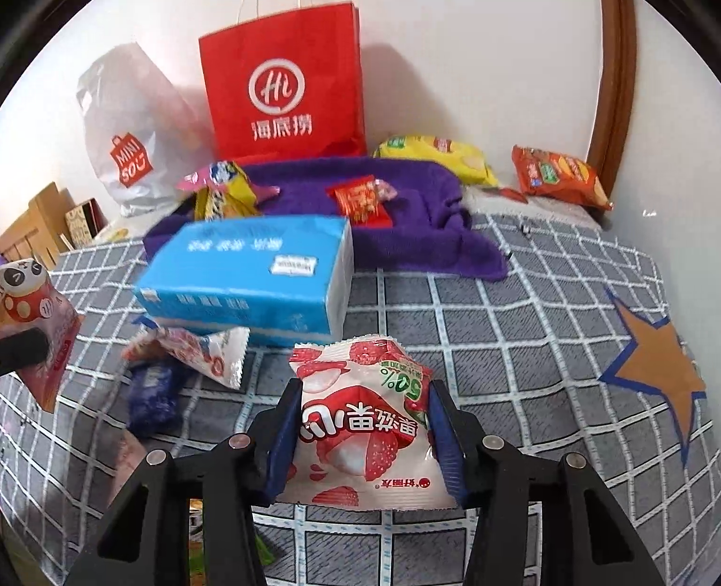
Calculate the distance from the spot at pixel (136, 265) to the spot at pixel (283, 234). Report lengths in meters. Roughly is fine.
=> ~0.24 m
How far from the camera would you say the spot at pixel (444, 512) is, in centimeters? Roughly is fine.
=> ~11 cm
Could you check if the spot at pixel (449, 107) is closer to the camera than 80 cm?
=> Yes
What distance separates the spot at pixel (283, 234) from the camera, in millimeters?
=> ~190 mm
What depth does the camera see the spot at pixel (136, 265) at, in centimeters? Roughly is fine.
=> ~28 cm
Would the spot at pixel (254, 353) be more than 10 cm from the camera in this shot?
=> Yes
